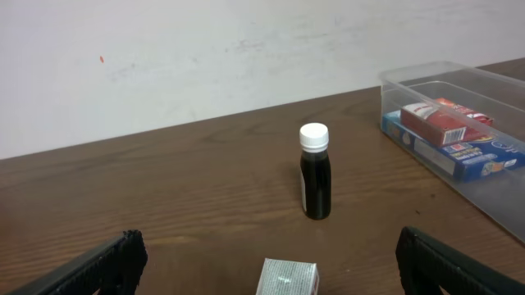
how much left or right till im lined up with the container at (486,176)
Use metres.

Right 0.236 m

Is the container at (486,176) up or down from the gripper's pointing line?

Down

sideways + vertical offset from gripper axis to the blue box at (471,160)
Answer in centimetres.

Right 23.1 cm and down 7.0 cm

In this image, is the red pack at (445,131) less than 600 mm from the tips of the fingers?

Yes

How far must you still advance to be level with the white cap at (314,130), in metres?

0.187 m

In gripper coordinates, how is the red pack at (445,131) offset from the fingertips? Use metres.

Right 0.221 m, down 0.051 m and forward 0.227 m

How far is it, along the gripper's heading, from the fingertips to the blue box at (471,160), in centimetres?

18.9 cm

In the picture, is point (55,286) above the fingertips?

No

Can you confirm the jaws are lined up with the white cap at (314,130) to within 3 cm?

No

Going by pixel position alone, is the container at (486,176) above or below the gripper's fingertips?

Above

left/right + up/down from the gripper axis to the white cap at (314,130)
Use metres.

Right 0.052 m and down 0.034 m

